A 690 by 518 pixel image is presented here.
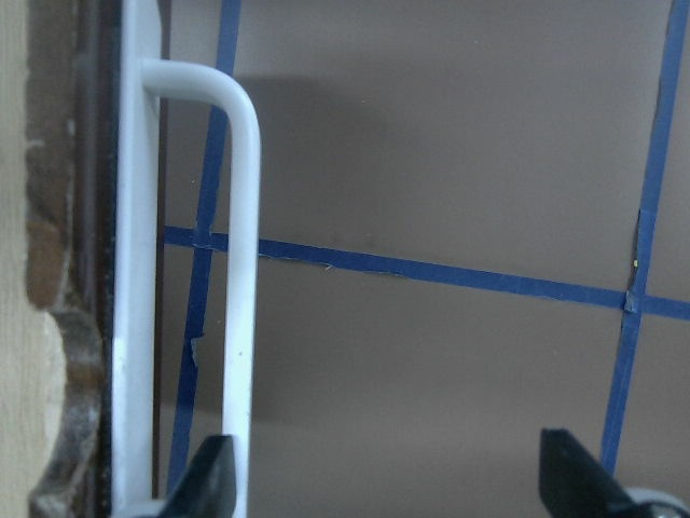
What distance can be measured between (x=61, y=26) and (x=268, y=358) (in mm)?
208

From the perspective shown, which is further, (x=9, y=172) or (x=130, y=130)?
(x=9, y=172)

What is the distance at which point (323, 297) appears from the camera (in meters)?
0.28

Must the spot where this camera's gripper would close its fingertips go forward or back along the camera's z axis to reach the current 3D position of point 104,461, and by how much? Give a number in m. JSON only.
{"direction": "back", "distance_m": 0.037}

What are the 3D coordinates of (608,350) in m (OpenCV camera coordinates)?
(0.144, 0.053, 0.278)

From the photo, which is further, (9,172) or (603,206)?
(603,206)

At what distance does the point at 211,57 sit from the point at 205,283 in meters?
0.12

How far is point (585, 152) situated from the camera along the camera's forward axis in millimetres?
272

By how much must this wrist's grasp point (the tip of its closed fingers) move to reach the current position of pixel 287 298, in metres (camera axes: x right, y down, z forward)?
(-0.046, -0.036, 0.118)

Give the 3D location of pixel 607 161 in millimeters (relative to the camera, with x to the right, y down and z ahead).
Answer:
(140, -52, 272)

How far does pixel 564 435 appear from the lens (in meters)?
0.14

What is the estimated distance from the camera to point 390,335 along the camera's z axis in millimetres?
278

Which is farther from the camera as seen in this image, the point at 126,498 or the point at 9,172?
the point at 9,172

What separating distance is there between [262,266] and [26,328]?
4.97 inches

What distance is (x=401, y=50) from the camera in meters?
0.27

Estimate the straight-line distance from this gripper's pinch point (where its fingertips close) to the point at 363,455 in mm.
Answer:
133

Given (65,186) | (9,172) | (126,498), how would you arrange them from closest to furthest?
(65,186)
(126,498)
(9,172)

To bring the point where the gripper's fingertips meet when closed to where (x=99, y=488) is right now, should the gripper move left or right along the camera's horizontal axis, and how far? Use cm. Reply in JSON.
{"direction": "left", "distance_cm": 7.2}

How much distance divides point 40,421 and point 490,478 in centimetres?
22.7

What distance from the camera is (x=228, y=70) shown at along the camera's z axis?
27.2 cm

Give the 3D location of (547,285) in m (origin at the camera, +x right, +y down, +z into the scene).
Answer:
(0.109, 0.016, 0.276)

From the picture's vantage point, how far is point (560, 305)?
277 mm

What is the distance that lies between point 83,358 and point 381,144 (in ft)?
0.63

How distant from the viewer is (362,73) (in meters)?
0.27

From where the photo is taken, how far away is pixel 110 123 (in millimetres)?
114

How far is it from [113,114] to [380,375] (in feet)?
0.67

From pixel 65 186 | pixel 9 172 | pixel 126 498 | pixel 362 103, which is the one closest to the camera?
pixel 65 186
